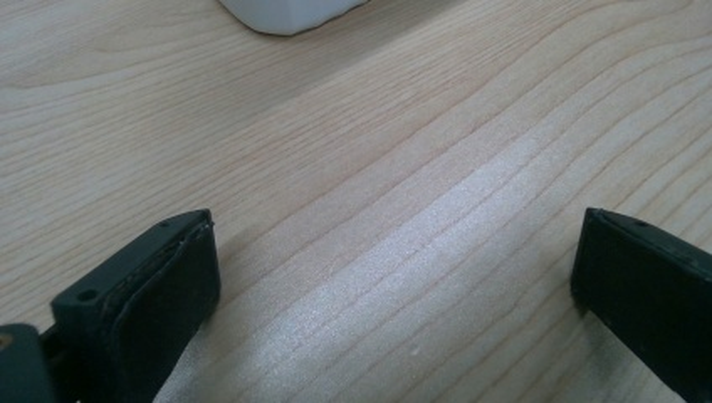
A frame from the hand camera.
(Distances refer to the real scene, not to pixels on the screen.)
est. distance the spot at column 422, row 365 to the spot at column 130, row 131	11.4 centimeters
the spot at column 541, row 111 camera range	12.0 centimeters
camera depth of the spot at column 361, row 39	13.5 centimeters
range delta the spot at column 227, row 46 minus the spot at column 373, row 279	3.8 centimeters
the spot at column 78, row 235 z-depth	10.3 centimeters
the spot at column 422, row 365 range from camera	8.8 centimeters
